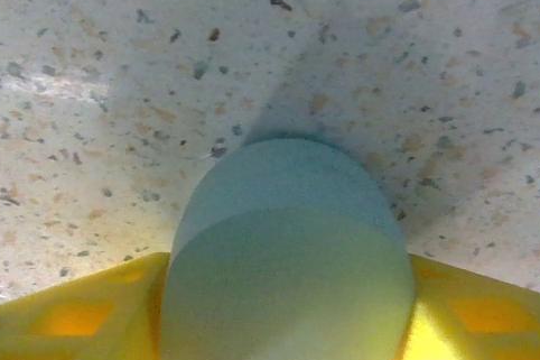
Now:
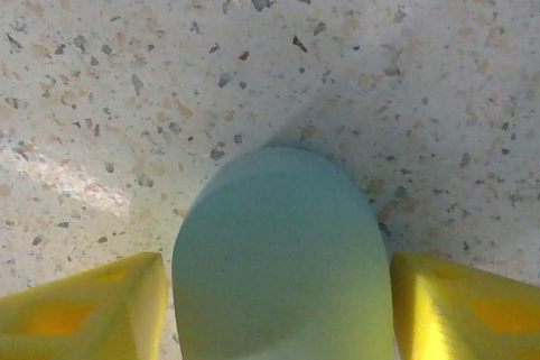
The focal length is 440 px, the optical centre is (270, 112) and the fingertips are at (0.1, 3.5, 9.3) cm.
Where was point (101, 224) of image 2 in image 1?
[121, 245]
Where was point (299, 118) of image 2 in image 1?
[303, 90]
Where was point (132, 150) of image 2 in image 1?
[123, 169]
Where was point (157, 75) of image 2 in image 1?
[119, 84]
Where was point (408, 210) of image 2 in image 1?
[455, 158]
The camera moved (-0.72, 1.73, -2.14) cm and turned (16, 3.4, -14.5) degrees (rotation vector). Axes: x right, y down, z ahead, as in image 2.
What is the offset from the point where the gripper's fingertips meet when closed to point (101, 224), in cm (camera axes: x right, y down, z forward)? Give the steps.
Match in image 1: (121, 245)
Lens distortion: small
With the camera's turn undone = (121, 245) rotated by (-16, -3.4, 14.5) degrees = (20, 345)
Shift in y = 345 - 224 = 121 px
Pixels from centre = 345 - 112 = 233 px
Depth = (focal length · move down - pixels from centre · move ahead) / shift = (440 · 1.73 - 233 · (-2.14)) / 121 = (761.2 - (-498.62)) / 121 = 1259.82 / 121 = 10.4 cm
Right of the camera = (x - centre x) · depth / focal length = (101 - 270) · 10.4 / 440 = -4.0 cm
Down from the camera = (y - centre y) · depth / focal length = (224 - 112) · 10.4 / 440 = 2.6 cm
Offset = (right, down, depth) - fingertips = (-4.0, 2.6, 10.4) - (0.1, 3.5, 9.3) = (-4.1, -0.9, 1.1) cm
Between the fingers? maybe
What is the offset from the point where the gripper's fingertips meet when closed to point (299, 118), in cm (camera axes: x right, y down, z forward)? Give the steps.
Match in image 1: (303, 90)
Lens distortion: small
With the camera's turn undone = (303, 90) rotated by (-16, -3.4, 14.5) degrees = (266, 219)
Shift in y = 219 - 118 = 101 px
Pixels from centre = 219 - 112 = 107 px
Depth = (focal length · move down - pixels from centre · move ahead) / shift = (440 · 1.73 - 107 · (-2.14)) / 101 = (761.2 - (-228.98)) / 101 = 990.18 / 101 = 9.8 cm
Right of the camera = (x - centre x) · depth / focal length = (299 - 270) · 9.8 / 440 = 0.6 cm
Down from the camera = (y - centre y) · depth / focal length = (118 - 112) · 9.8 / 440 = 0.1 cm
Offset = (right, down, depth) - fingertips = (0.6, 0.1, 9.8) - (0.1, 3.5, 9.3) = (0.5, -3.4, 0.5) cm
Between the fingers? no
